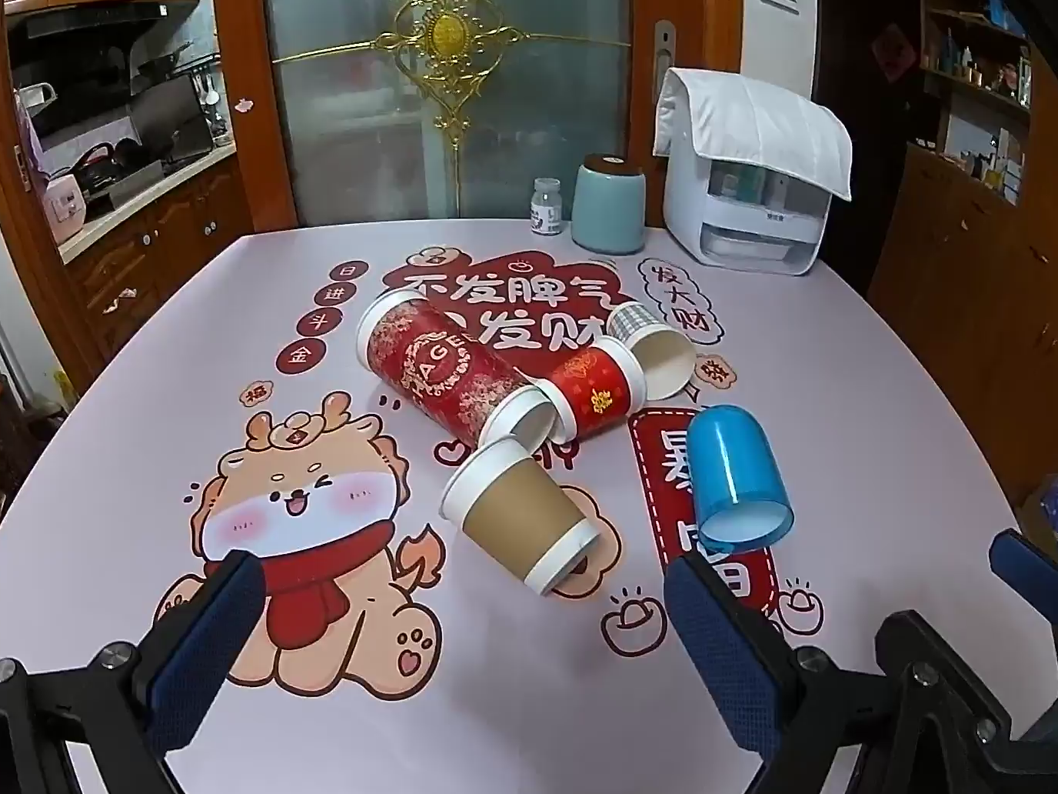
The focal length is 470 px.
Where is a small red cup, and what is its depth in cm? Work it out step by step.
Position in the image: (597, 388)
Endpoints: (568, 358), (610, 426)
Size in the image = √((610 − 568)² + (426 − 358)²) = 80 px
Actual size ≈ 6.2 cm
Depth = focal length × actual size / size in the image = 470 × 6.2 / 80 = 36.4 cm
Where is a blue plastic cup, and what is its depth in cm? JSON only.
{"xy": [741, 502], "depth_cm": 26.5}
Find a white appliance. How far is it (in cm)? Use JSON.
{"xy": [759, 161], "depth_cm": 46.5}
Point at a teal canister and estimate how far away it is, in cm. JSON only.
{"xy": [609, 196], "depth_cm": 58.2}
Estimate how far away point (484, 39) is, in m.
0.574
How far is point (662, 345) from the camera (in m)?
0.382
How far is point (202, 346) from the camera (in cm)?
51.9
